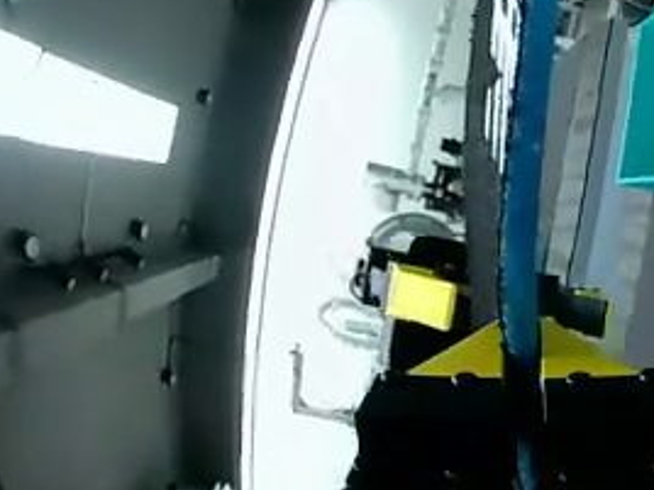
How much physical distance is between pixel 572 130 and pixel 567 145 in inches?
2.25

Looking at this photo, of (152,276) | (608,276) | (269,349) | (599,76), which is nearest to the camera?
(608,276)

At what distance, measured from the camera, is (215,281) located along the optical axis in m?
5.34

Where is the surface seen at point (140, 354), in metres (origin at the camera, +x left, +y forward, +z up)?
(1.878, 4.718, -1.099)

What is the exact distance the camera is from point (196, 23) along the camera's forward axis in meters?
4.24

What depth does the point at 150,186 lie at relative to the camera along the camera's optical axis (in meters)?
4.33

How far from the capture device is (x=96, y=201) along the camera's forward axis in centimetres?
349.9

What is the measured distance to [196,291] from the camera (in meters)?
5.38

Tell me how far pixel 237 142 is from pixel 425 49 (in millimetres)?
2118

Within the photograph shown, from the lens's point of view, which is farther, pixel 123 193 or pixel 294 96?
pixel 294 96

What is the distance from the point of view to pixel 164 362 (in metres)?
5.28

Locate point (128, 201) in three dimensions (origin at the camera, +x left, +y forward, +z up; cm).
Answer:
(165.1, 398.2, 26.0)

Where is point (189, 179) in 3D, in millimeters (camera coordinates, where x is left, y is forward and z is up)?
(1434, 5119, 587)

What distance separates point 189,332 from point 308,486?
6.895ft

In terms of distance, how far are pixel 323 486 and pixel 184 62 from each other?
4.54 m

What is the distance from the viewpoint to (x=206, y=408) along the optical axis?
5551 mm

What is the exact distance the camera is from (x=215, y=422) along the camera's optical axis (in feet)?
18.24

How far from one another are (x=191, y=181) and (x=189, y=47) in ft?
4.52

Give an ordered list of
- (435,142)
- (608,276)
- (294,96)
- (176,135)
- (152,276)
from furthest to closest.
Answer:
1. (294,96)
2. (176,135)
3. (435,142)
4. (152,276)
5. (608,276)

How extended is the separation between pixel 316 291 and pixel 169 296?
1607mm

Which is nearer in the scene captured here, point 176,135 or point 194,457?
point 176,135

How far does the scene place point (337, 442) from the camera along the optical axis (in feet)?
17.60

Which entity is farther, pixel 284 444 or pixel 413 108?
pixel 284 444
